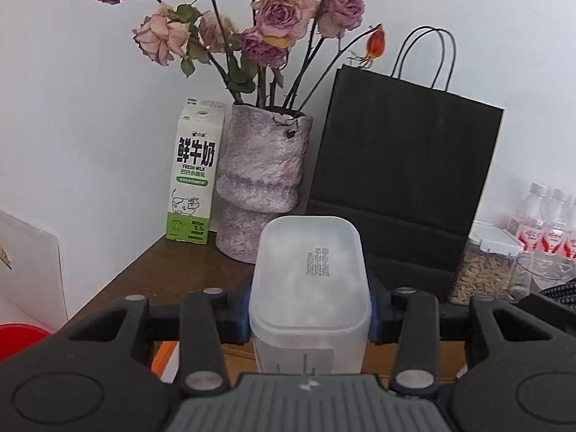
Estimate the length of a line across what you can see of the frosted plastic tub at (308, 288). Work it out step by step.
Physical size ~ 4.0 cm
Edges: (250, 294), (370, 296)
Apparent size = sqrt((370 - 250)**2 + (296 - 294)**2) = 120 px
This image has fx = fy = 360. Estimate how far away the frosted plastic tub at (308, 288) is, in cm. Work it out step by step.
Depth = focal length * physical size / apparent size = 360 * 4.0 / 120 = 12.0 cm
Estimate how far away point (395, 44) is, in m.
0.568
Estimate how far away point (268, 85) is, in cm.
49.2
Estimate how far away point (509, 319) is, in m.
0.086
